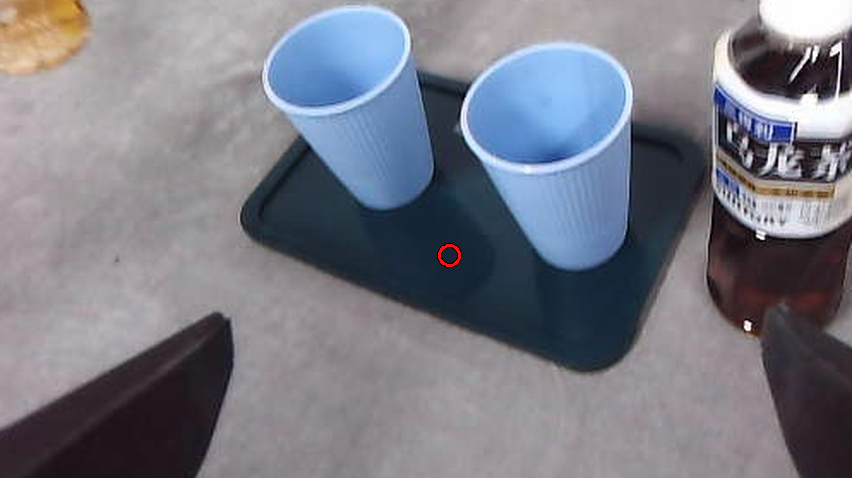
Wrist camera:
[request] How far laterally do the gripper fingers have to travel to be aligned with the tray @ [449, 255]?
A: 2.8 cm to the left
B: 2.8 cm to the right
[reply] A: 2.8 cm to the left
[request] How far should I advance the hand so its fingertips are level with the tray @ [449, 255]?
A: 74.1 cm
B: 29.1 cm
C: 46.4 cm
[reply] B: 29.1 cm
